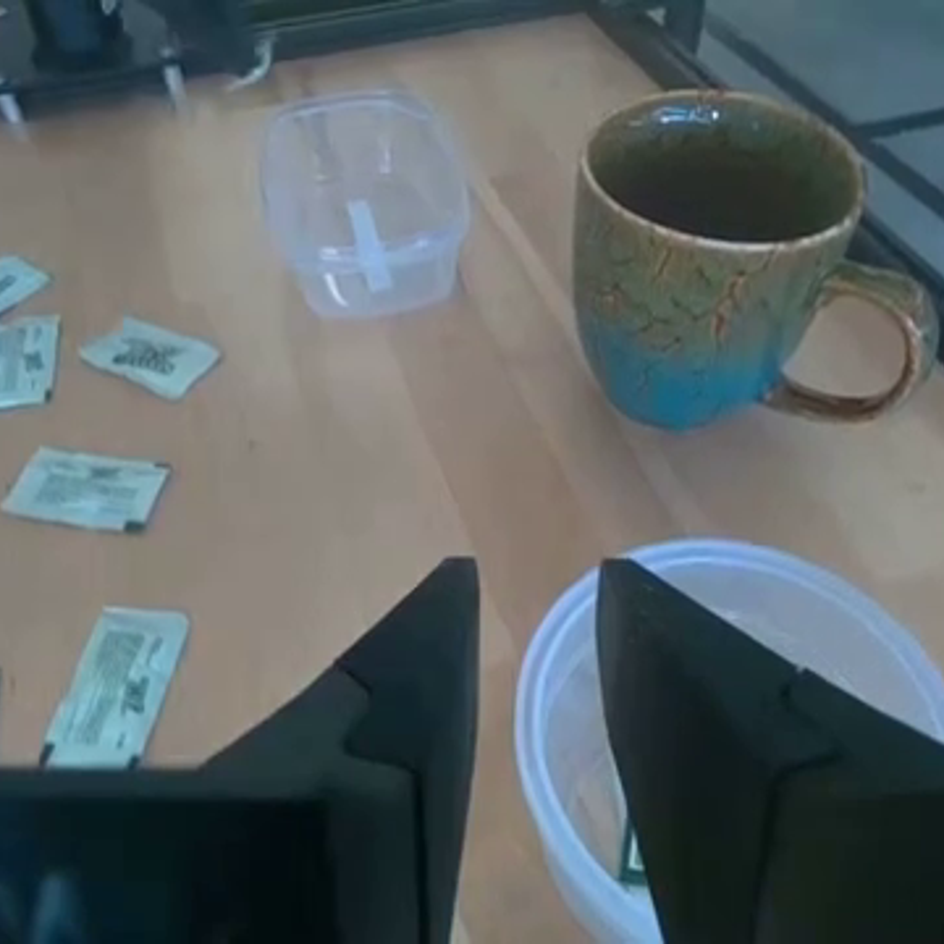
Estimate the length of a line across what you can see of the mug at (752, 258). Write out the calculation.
Physical size ≈ 12.1 cm
Endpoints: (745, 94), (760, 403)
Size in the image = √((760 - 745)² + (403 - 94)²) = 309 px
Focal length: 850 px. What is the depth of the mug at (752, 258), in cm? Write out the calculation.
Depth = focal length × physical size / size in the image = 850 × 12.1 / 309 = 33.3 cm
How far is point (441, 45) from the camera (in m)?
0.617
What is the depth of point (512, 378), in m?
0.396
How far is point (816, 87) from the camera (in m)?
2.344
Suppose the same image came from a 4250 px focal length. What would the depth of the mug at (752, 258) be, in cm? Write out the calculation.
Depth = focal length × physical size / size in the image = 4250 × 12.1 / 309 = 166.4 cm
